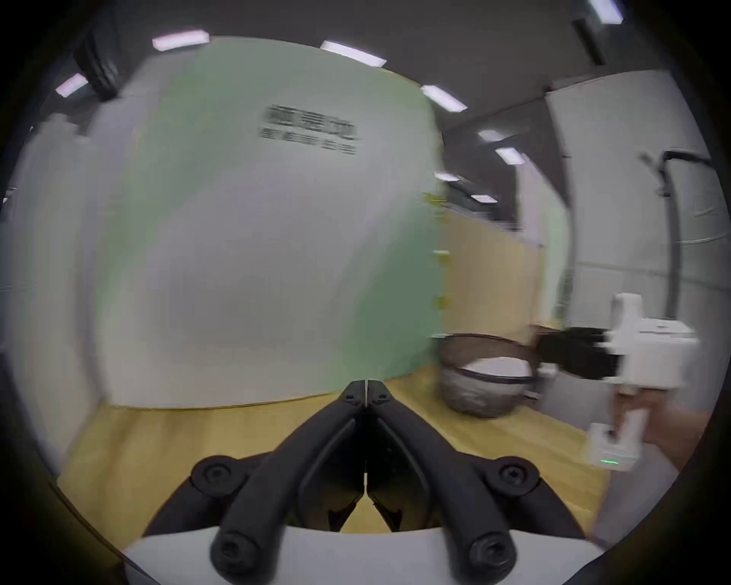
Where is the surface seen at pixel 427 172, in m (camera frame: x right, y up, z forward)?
(0.258, 0.503, 0.792)

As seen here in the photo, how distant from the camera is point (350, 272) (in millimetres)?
623

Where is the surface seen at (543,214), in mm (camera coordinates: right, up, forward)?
(1735, 768, 1555)

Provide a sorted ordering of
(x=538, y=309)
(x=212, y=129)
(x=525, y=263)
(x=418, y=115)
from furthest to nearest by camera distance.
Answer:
(x=538, y=309)
(x=525, y=263)
(x=418, y=115)
(x=212, y=129)

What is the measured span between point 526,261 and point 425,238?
116.5cm

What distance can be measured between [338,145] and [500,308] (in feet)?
3.90

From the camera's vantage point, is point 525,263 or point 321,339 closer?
point 321,339

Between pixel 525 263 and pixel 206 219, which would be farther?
pixel 525 263

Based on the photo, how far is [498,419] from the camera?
45.3cm

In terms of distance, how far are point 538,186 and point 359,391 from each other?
7.799 feet

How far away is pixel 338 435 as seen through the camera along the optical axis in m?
0.07

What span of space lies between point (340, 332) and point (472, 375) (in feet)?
1.21

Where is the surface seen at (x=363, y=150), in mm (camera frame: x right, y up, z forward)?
(-10, 489, 638)

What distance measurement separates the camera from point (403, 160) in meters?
0.73

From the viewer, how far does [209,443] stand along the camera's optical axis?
0.31 meters

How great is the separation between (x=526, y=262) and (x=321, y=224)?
1.56m

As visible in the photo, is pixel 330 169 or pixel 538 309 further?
pixel 538 309

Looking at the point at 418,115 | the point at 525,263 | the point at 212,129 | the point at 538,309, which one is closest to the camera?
the point at 212,129

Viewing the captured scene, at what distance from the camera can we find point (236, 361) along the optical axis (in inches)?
18.11

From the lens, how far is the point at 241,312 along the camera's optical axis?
0.47 m

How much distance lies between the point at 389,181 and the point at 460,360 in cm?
69.8

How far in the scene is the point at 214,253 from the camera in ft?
1.42

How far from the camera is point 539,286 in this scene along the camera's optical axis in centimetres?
155.0
